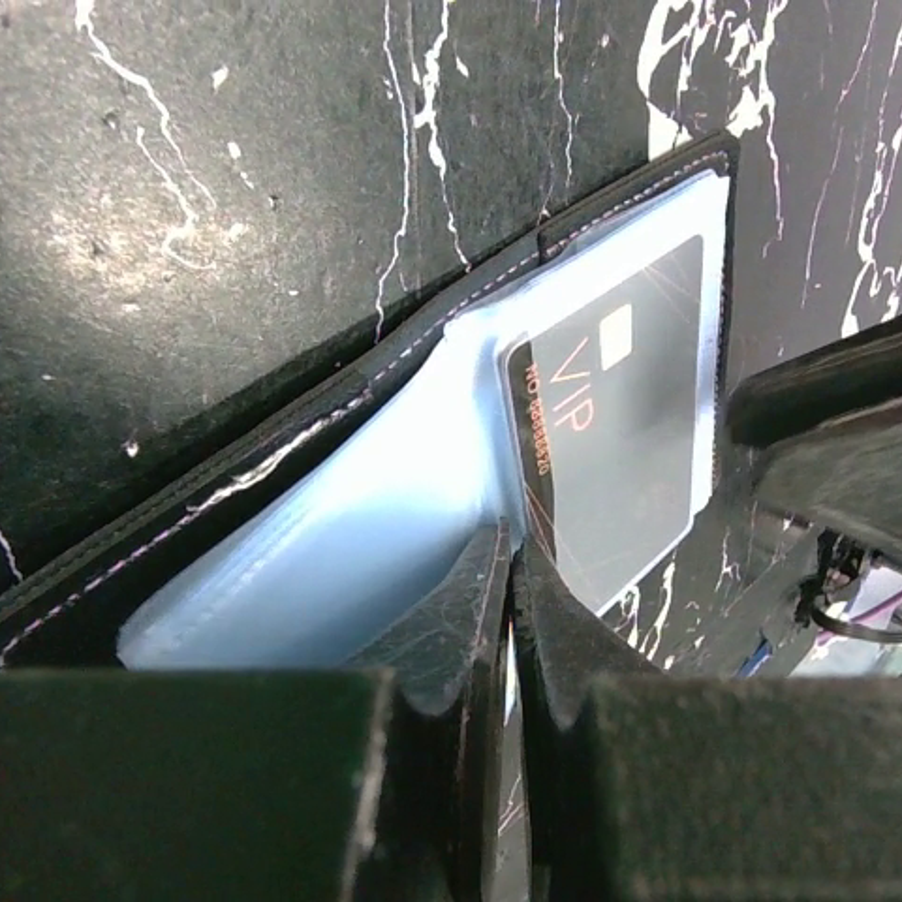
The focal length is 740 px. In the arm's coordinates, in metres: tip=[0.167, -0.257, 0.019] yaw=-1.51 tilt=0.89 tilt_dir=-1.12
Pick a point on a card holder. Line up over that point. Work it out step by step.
Card holder: at (62, 619)
Spot straight below the gripper: (486, 536)
Offset right in the image ≈ -0.074 m
Offset up in the image ≈ 0.034 m (as if seen from straight overhead; perspective puts the point's pixel below the landing spot)
Image right, in the arm's axes = (cos(yaw), sin(yaw)) = (cos(-1.51), sin(-1.51)) = (0.061, -0.998)
Image up, in the arm's axes = (-sin(yaw), cos(yaw)) = (0.998, 0.061)
Move = offset right * image right + offset up * image up = -0.074 * (0.061, -0.998) + 0.034 * (0.998, 0.061) = (0.029, 0.076) m
New position = tip + move = (0.167, -0.257) + (0.029, 0.076) = (0.196, -0.181) m
Distance to move = sqrt(0.029^2 + 0.076^2) = 0.081 m
Lined up already (within 0.02 m)? 0.081 >= 0.02, so no
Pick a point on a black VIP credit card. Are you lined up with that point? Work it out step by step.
Black VIP credit card: at (604, 386)
Spot straight below the gripper: (486, 536)
Offset right in the image ≈ 0.024 m
Offset up in the image ≈ 0.030 m
Image right, in the arm's axes = (cos(yaw), sin(yaw)) = (cos(-1.51), sin(-1.51)) = (0.061, -0.998)
Image up, in the arm's axes = (-sin(yaw), cos(yaw)) = (0.998, 0.061)
Move = offset right * image right + offset up * image up = 0.024 * (0.061, -0.998) + 0.030 * (0.998, 0.061) = (0.031, -0.022) m
New position = tip + move = (0.167, -0.257) + (0.031, -0.022) = (0.198, -0.279) m
Distance to move = sqrt(0.031^2 + (-0.022)^2) = 0.038 m
Lined up (within 0.02 m)? 0.038 >= 0.02, so no
